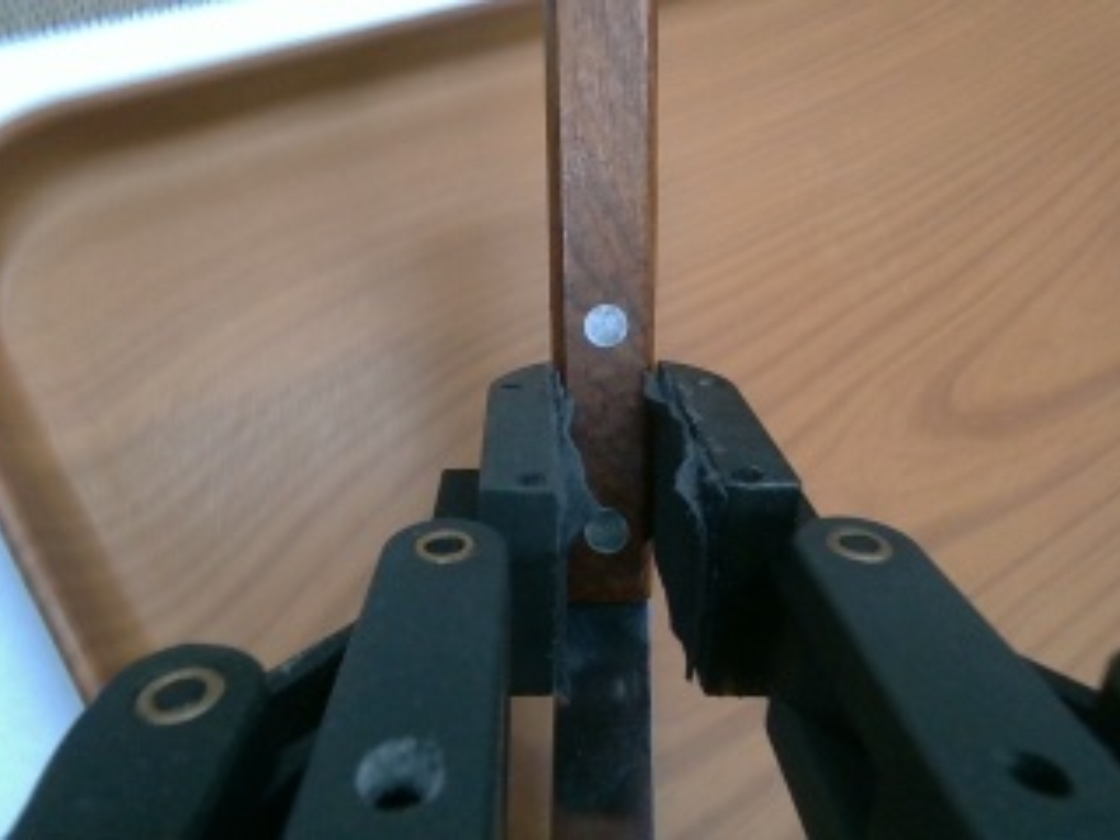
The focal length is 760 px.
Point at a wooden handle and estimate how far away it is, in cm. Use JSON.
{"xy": [596, 166], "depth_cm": 9.3}
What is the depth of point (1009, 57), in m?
0.229
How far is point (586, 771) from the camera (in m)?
0.091
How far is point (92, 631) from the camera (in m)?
0.105
